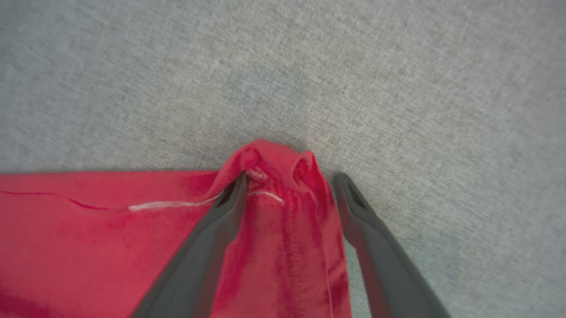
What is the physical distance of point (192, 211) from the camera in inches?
3.68

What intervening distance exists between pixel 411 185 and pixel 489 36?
0.202 ft

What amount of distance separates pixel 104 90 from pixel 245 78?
0.181ft

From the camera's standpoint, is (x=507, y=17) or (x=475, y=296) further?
(x=475, y=296)

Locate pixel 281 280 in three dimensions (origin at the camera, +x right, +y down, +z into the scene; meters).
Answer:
(0.000, 0.058, 0.101)

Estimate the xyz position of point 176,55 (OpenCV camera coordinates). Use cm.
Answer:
(-3.9, -3.7, 7.9)

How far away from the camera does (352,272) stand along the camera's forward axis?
3.93 inches

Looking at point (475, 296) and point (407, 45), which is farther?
point (475, 296)

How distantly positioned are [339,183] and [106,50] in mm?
101

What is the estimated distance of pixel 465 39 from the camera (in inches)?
2.99

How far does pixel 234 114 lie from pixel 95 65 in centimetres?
5.6

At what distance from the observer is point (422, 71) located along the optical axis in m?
0.078

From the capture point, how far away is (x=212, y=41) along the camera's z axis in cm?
7.8

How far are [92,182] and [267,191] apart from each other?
0.251 feet

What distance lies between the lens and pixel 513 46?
0.250 feet

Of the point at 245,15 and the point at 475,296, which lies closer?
the point at 245,15

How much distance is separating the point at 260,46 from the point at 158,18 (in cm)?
3.8

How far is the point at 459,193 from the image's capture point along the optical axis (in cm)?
8.8

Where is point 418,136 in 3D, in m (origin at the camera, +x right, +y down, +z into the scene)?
(0.053, -0.008, 0.083)

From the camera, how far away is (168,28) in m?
0.077

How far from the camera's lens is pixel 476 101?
8.0 cm
